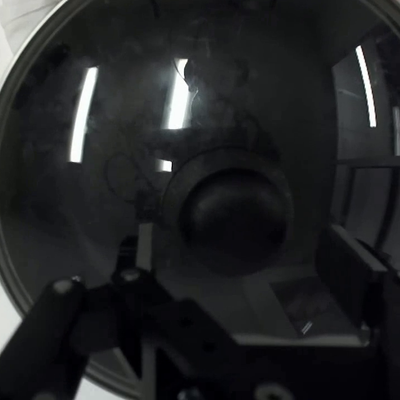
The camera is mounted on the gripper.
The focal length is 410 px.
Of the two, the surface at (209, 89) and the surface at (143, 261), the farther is the surface at (209, 89).
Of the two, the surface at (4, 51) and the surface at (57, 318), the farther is the surface at (4, 51).
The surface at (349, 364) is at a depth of 9.5 cm.
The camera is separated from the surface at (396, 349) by 9.2 cm.
